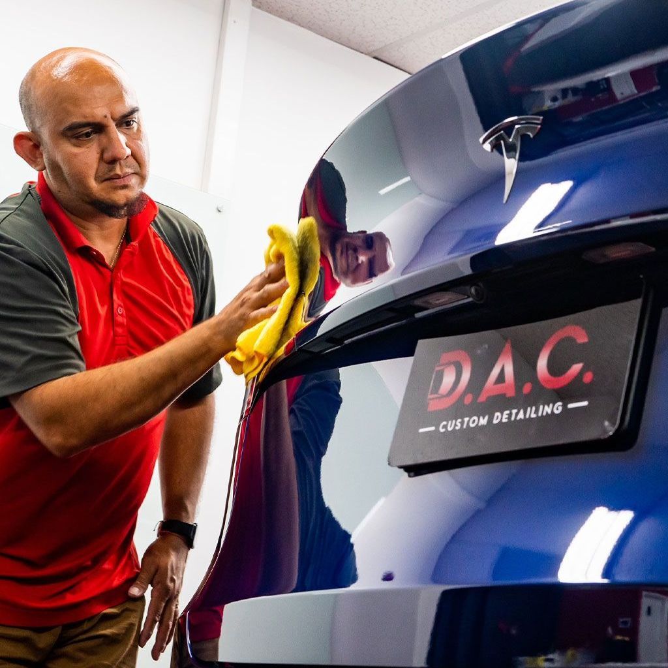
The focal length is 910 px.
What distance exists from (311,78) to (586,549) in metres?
2.94

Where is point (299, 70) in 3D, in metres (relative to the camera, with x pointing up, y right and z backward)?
(0.95, -0.12, -3.27)

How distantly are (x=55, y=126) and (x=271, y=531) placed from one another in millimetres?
983

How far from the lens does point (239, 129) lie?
10.2 feet

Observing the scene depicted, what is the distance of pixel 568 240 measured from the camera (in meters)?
0.66

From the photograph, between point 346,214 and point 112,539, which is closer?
point 346,214

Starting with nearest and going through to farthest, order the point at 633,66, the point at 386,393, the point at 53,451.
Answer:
1. the point at 633,66
2. the point at 386,393
3. the point at 53,451

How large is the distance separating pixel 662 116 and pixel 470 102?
18 cm

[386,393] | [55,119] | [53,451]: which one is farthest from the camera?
[55,119]

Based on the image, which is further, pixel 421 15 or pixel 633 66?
pixel 421 15

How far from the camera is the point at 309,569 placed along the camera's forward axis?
78 centimetres

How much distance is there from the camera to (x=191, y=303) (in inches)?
63.4

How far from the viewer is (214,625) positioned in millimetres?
844

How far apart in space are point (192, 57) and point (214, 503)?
4.76ft

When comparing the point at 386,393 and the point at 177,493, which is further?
the point at 177,493

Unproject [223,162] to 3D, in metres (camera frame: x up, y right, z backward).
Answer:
(0.56, -0.36, -2.98)

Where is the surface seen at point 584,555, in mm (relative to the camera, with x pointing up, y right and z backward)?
(-140, 159, -574)

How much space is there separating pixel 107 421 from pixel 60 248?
1.12 feet

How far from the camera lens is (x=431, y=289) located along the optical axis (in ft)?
2.48

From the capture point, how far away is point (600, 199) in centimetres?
65

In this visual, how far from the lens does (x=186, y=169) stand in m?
2.95

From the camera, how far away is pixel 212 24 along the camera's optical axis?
10.0 feet

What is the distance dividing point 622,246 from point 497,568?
24 centimetres
